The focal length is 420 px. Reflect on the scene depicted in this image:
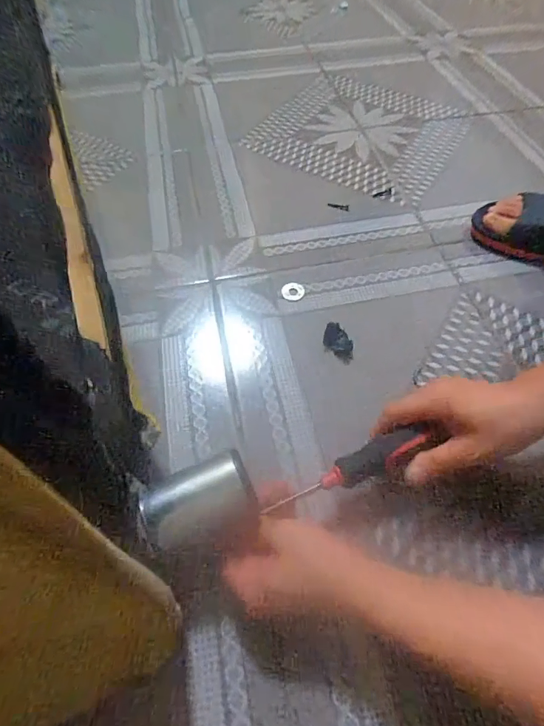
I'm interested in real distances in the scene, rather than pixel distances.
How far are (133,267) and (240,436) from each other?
0.269m

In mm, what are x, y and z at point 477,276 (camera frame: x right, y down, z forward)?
(254, -110, 513)

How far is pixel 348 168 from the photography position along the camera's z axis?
629 mm

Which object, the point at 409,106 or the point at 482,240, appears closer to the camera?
the point at 482,240

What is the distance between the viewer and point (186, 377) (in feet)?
1.452

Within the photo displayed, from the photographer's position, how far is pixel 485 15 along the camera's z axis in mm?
1041

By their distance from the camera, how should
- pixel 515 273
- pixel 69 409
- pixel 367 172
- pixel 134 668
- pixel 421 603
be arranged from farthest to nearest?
pixel 367 172, pixel 515 273, pixel 69 409, pixel 134 668, pixel 421 603

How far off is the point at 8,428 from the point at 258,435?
0.214 metres

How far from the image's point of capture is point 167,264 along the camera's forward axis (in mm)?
528

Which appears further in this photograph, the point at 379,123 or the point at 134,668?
the point at 379,123

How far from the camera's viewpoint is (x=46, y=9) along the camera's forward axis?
117.4 cm

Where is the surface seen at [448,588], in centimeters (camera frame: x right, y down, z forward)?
(11.2, 14.2, 28.0)

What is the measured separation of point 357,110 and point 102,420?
27.60 inches

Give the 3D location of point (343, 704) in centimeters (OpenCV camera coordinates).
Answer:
(4.9, 23.6, 31.4)

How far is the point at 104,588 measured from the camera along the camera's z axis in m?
0.332

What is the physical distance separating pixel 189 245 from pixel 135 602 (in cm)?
40.0

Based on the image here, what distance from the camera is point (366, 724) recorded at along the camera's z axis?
1.012ft

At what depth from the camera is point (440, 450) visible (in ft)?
1.105

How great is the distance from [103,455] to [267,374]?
0.577ft

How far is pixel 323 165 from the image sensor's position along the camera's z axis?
2.063 ft

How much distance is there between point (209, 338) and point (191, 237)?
0.169 meters

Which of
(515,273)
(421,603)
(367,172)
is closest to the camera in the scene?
(421,603)

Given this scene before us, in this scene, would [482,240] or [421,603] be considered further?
[482,240]
